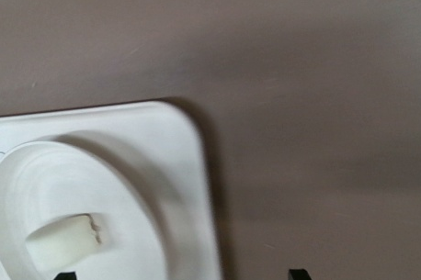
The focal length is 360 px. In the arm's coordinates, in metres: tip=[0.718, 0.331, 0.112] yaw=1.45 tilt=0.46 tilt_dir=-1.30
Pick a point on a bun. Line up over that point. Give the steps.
Bun: at (63, 242)
Going straight down, the gripper lands at: (252, 189)
Error right in the picture ≈ -0.174 m
Error up in the picture ≈ -0.074 m
Picture right, in the arm's axes = (cos(yaw), sin(yaw)) = (cos(1.45), sin(1.45)) = (0.121, 0.993)
Picture up, in the arm's axes = (-sin(yaw), cos(yaw)) = (-0.993, 0.121)
Move = error right × picture right + error up × picture up = -0.174 × (0.121, 0.993) + (-0.074) × (-0.993, 0.121) = (0.052, -0.182) m
Target = tip + move = (0.718, 0.331) + (0.052, -0.182) = (0.770, 0.149) m
Length of the move = √(0.052² + (-0.182)²) = 0.189 m
Already lined up (within 0.02 m)? 0.189 ≥ 0.02, so no
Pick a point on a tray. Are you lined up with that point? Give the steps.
Tray: at (187, 141)
Going straight down, the gripper lands at: (252, 189)
Error right in the picture ≈ -0.050 m
Error up in the picture ≈ 0.032 m
Picture right, in the arm's axes = (cos(yaw), sin(yaw)) = (cos(1.45), sin(1.45)) = (0.121, 0.993)
Picture up, in the arm's axes = (-sin(yaw), cos(yaw)) = (-0.993, 0.121)
Move = error right × picture right + error up × picture up = -0.050 × (0.121, 0.993) + 0.032 × (-0.993, 0.121) = (-0.038, -0.046) m
Target = tip + move = (0.718, 0.331) + (-0.038, -0.046) = (0.680, 0.285) m
Length of the move = √((-0.038)² + (-0.046)²) = 0.060 m
Lined up (within 0.02 m)? 0.060 ≥ 0.02, so no
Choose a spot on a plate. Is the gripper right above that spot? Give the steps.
Plate: at (15, 172)
Going straight down, the gripper lands at: (252, 189)
Error right in the picture ≈ -0.248 m
Error up in the picture ≈ -0.019 m (as if seen from straight overhead; perspective puts the point's pixel above the landing spot)
Picture right, in the arm's axes = (cos(yaw), sin(yaw)) = (cos(1.45), sin(1.45)) = (0.121, 0.993)
Picture up, in the arm's axes = (-sin(yaw), cos(yaw)) = (-0.993, 0.121)
Move = error right × picture right + error up × picture up = -0.248 × (0.121, 0.993) + (-0.019) × (-0.993, 0.121) = (-0.011, -0.249) m
Target = tip + move = (0.718, 0.331) + (-0.011, -0.249) = (0.707, 0.082) m
Length of the move = √((-0.011)² + (-0.249)²) = 0.249 m
Lined up (within 0.02 m)? 0.249 ≥ 0.02, so no
